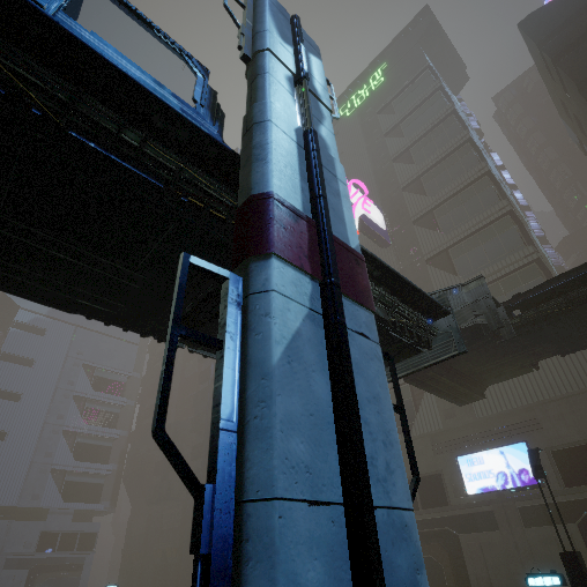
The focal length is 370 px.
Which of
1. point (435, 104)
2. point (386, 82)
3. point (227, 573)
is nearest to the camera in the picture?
point (227, 573)

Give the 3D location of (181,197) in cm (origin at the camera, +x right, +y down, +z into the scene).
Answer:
(-180, -155, 611)

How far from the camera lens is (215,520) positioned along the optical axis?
2.61 metres

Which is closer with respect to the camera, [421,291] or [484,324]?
[421,291]

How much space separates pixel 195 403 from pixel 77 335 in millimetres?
28668

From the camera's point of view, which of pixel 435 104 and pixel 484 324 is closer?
pixel 484 324

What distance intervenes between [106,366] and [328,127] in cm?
7268

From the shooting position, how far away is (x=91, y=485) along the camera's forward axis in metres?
58.2

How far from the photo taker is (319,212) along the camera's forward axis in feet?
18.0

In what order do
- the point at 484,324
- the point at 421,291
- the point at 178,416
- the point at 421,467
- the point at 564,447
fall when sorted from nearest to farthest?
the point at 421,291, the point at 484,324, the point at 564,447, the point at 421,467, the point at 178,416

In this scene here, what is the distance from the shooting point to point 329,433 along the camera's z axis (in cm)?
346

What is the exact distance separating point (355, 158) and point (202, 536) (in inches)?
2356

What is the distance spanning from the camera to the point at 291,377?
347 cm

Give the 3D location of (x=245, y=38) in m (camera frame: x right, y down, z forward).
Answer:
(-0.97, -5.17, 7.90)

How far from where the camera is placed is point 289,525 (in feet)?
8.75

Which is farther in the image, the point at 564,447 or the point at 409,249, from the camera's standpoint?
the point at 409,249

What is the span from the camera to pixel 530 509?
2420 cm

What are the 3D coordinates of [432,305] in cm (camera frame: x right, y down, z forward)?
(385, 36, 1021)

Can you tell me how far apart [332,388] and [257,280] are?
56.1 inches

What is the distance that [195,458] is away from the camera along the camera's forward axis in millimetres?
51586

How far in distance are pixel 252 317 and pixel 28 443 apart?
68.9 meters

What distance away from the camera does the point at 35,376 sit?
60.2 m

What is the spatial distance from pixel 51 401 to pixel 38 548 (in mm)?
21009
